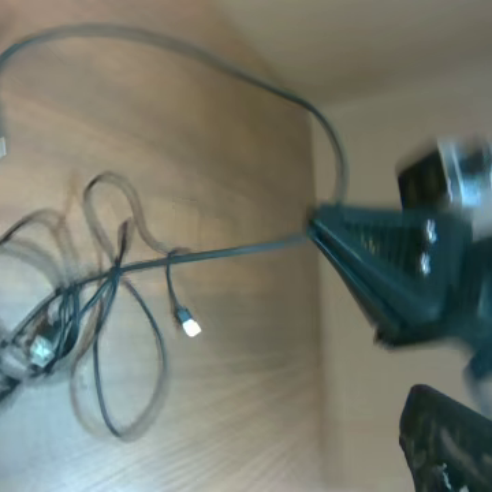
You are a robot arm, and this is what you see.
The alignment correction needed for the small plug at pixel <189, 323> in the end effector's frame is 9 millimeters to the left and 212 millimeters down.
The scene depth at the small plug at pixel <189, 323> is 478 millimeters.
